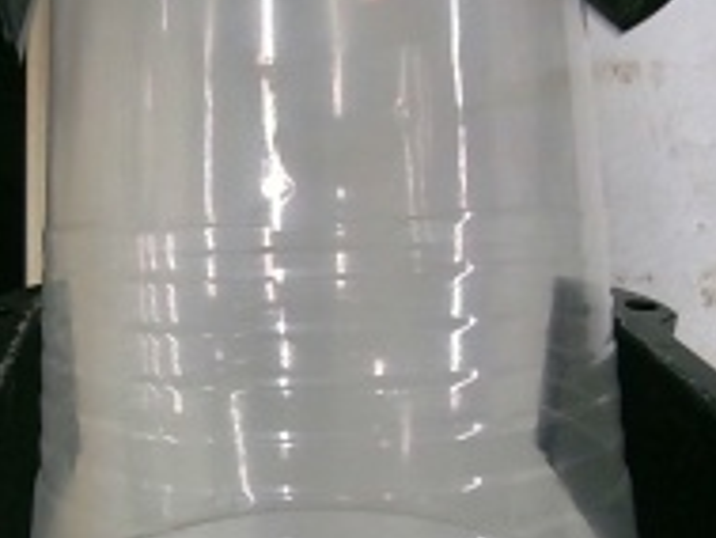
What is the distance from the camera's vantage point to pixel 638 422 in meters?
0.092

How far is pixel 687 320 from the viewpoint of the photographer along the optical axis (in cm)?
23.5

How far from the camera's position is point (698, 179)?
248mm

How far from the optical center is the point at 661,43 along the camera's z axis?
0.260m

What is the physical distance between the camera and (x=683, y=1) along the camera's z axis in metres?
0.265

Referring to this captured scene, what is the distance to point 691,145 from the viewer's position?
0.823 ft

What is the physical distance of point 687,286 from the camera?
0.237 m

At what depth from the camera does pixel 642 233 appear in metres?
0.240

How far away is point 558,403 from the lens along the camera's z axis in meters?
0.091
